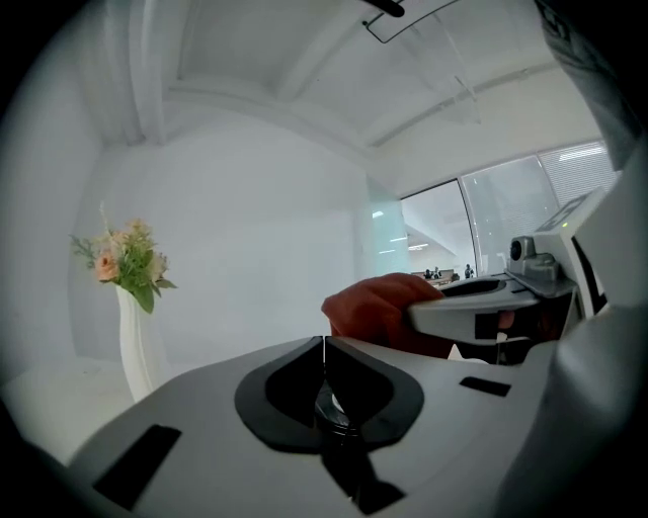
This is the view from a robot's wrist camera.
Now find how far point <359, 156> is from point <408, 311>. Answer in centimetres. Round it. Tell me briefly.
The straight-line distance between point <408, 311> and point <359, 156> is 241 cm.
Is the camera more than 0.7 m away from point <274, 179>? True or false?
True.
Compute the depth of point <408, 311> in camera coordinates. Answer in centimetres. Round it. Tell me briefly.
The distance from the camera to point <408, 311> is 13 cm.
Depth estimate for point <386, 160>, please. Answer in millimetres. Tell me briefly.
The camera sees point <386, 160> at a depth of 2088 mm.
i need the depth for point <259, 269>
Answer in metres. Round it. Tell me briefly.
The camera is separated from point <259, 269> by 0.91 m.
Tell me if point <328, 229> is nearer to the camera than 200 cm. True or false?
True.
